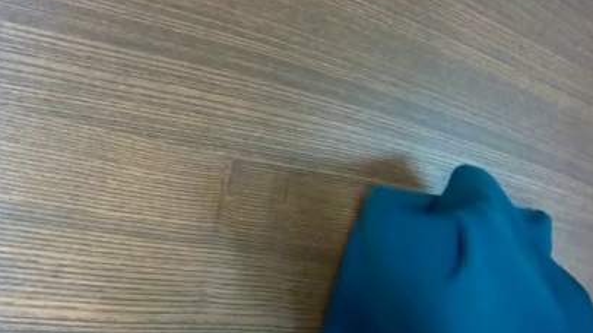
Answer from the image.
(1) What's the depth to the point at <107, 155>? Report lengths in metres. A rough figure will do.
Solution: Approx. 0.23 meters
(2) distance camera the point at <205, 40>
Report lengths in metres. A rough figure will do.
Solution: Approx. 0.26 meters
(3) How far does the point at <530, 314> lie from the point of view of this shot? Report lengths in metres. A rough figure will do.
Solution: Approx. 0.25 meters
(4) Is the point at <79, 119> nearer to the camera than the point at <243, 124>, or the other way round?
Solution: The point at <79, 119>
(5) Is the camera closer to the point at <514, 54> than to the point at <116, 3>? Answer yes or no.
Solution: No
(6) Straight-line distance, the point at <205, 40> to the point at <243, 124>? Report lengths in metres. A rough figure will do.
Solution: Approx. 0.05 meters
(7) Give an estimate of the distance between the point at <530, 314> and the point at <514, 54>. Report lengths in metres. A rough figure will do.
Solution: Approx. 0.21 meters
